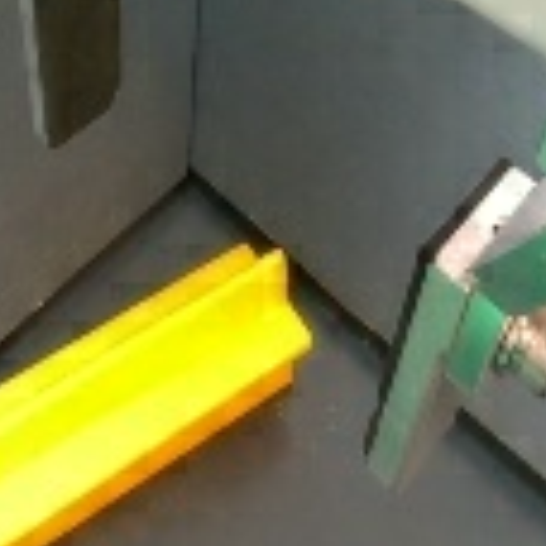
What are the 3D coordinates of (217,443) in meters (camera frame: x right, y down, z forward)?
(-0.025, 0.057, 0.333)

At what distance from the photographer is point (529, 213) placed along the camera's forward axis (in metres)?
0.110

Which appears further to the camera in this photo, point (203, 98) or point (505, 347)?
point (203, 98)

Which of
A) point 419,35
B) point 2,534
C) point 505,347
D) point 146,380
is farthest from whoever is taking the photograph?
point 419,35

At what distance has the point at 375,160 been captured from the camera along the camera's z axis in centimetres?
37.5

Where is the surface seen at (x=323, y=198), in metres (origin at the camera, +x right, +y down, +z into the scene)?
(0.024, -0.026, 0.383)

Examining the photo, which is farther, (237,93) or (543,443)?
(237,93)

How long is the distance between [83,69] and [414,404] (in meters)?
0.084

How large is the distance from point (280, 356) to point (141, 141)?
0.128 m

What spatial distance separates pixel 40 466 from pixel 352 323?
16.7cm

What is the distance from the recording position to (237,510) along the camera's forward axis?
318mm

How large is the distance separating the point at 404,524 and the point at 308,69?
0.176 meters

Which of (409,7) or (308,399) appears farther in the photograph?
(409,7)

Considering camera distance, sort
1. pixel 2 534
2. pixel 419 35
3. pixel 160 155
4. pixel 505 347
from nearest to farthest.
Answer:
1. pixel 505 347
2. pixel 2 534
3. pixel 419 35
4. pixel 160 155

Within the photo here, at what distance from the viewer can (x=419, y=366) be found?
12.5cm

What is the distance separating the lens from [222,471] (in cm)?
32.7

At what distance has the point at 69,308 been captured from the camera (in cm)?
36.6

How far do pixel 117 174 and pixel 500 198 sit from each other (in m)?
0.288

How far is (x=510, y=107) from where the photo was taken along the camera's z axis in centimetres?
35.4

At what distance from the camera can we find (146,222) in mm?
402

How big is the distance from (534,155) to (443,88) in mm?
47

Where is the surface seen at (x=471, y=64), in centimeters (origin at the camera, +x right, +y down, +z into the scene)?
(8.8, -6.9, 36.2)

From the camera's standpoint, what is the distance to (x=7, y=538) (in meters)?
0.263
